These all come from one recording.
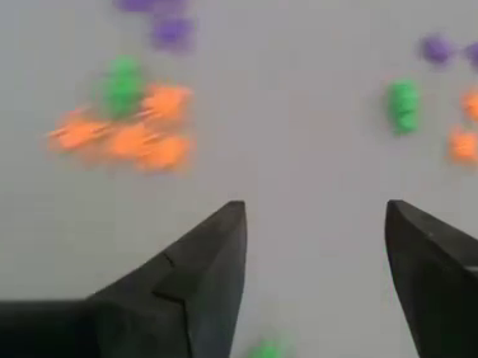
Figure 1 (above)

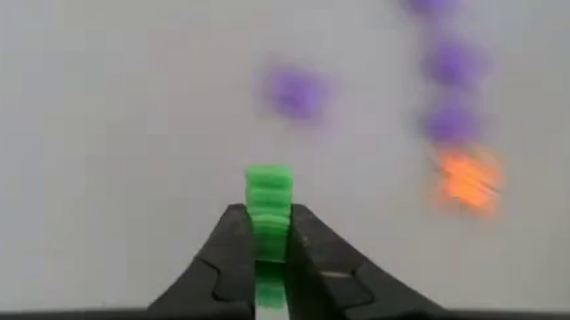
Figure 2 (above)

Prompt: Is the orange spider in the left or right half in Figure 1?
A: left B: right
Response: A: left

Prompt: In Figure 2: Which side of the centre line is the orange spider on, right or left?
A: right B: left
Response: A: right

